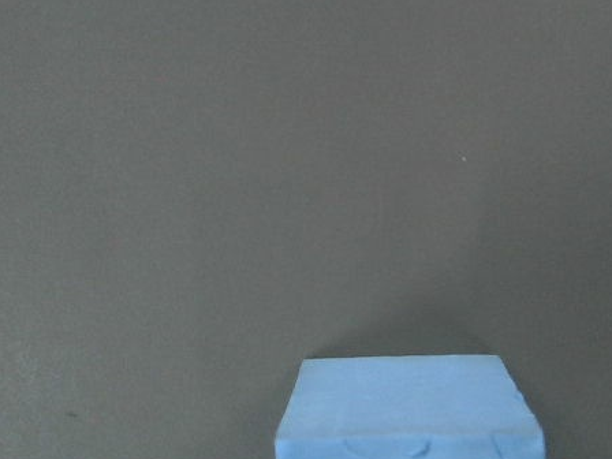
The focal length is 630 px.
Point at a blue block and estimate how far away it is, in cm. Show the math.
Position in the image: (399, 448)
Edges: (276, 449), (544, 449)
Size in the image = 544 - 276 = 268 px
Real size: about 5.9 cm
Depth = focal length * real size / size in the image = 630 * 5.9 / 268 = 13.9 cm
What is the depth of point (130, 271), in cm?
20.3
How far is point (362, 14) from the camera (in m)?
0.19
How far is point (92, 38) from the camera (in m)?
0.20
